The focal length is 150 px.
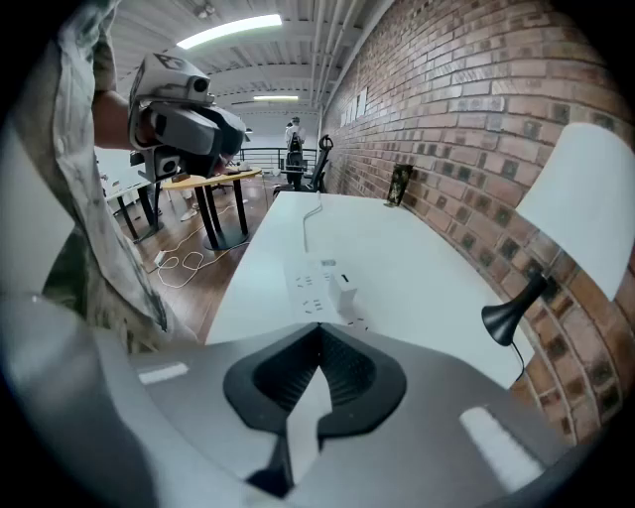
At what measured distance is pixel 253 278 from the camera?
10.34 inches

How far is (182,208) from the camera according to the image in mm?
1981

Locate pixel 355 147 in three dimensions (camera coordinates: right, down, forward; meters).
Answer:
(0.365, -1.035, 1.291)

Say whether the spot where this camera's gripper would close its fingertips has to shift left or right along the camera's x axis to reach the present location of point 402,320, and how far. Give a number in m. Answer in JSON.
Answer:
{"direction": "right", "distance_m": 0.137}

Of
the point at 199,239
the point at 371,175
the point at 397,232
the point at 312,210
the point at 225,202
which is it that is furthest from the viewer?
the point at 225,202

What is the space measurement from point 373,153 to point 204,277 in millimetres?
1709

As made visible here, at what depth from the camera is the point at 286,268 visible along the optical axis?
0.288 meters

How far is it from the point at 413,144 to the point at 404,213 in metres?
0.344

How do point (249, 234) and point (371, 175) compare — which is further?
point (249, 234)

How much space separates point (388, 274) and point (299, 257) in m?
0.189

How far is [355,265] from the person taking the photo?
1.000 feet

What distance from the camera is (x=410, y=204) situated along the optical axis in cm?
61.2

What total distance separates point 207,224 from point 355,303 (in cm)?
155.1

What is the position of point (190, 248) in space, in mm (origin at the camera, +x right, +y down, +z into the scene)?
(-1490, -34, 1435)

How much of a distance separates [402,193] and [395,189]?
0.127 ft

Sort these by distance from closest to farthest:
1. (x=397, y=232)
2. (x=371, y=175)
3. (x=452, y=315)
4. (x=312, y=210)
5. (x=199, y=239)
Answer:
(x=452, y=315) → (x=397, y=232) → (x=312, y=210) → (x=371, y=175) → (x=199, y=239)

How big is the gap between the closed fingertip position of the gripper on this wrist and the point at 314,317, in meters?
0.112

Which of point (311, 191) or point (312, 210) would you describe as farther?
point (311, 191)

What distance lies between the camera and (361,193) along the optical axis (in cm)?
121.1

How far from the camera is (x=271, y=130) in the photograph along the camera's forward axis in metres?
3.692

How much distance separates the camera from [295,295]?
0.789 ft

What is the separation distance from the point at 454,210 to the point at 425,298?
0.365 meters

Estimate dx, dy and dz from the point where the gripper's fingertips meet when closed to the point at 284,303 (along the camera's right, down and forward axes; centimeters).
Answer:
(-4.8, 2.9, 12.0)

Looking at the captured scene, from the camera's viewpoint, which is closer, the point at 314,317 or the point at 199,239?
the point at 314,317

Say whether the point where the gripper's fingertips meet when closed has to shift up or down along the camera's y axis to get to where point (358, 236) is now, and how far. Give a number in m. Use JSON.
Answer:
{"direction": "up", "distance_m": 0.093}

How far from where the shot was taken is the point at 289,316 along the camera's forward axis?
0.209 metres

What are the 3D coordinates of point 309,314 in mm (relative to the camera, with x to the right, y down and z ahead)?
(-15, 94, 214)
